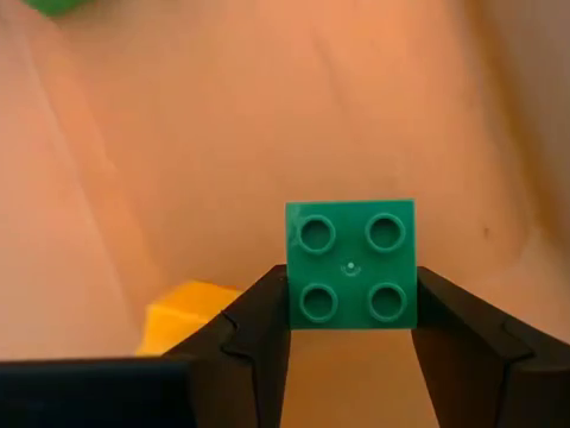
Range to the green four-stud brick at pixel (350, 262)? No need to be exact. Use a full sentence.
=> In camera coordinates, the green four-stud brick at pixel (350, 262) has a depth of 9 cm.
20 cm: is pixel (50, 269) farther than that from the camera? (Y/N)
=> N
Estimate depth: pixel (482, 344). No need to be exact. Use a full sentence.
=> Seen from the camera, pixel (482, 344) lies at a depth of 6 cm.
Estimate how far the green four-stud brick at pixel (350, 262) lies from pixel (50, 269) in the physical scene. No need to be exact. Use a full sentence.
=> The estimated distance from the green four-stud brick at pixel (350, 262) to pixel (50, 269) is 13 cm.
